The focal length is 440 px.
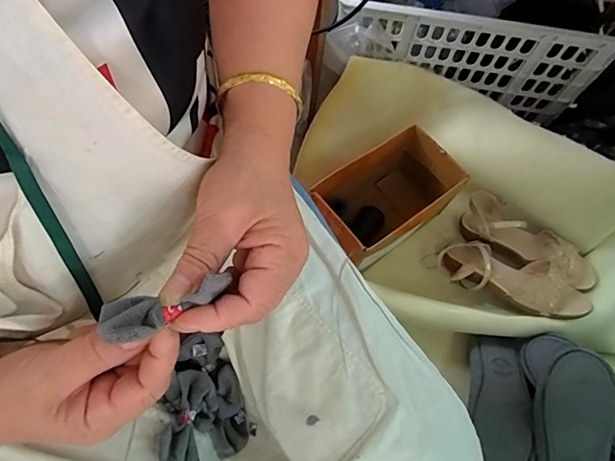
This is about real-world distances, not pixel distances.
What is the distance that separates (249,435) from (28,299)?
22.9 centimetres

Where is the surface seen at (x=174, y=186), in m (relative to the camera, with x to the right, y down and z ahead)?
(-0.079, -0.026, 0.259)

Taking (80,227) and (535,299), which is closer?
(80,227)

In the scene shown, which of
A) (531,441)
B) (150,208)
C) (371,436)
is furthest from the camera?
(531,441)

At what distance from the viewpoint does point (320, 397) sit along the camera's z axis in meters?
0.34

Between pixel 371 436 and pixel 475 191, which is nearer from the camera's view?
pixel 371 436

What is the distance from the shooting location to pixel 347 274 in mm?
368

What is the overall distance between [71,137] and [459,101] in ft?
2.50

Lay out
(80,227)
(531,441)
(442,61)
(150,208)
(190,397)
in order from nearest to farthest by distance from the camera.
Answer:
(80,227)
(150,208)
(190,397)
(531,441)
(442,61)

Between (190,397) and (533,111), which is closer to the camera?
(190,397)

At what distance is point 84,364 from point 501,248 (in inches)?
29.92

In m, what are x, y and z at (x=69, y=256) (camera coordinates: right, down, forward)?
(-0.133, 0.015, 0.244)

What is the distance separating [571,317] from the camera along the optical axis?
0.69 m

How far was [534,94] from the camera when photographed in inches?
33.36

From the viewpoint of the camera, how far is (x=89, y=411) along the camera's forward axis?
239 millimetres

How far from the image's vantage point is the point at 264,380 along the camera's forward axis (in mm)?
354

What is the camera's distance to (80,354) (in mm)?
237

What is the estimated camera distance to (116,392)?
0.788ft

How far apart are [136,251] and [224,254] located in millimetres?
72

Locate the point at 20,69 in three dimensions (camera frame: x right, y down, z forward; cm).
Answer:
(-10.5, -5.9, 16.2)

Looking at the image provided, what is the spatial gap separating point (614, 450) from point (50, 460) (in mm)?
709

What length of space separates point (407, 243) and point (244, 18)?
63.8 centimetres

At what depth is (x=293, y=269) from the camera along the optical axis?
9.84 inches
